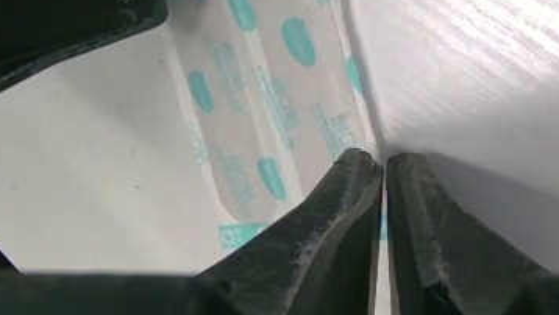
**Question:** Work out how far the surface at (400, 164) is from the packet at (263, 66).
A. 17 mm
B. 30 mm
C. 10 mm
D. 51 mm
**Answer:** D

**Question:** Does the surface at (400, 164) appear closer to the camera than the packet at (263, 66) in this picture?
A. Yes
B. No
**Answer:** A

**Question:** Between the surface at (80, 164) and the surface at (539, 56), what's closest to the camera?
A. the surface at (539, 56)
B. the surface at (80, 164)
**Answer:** A

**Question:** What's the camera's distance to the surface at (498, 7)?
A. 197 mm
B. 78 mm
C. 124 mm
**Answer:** C

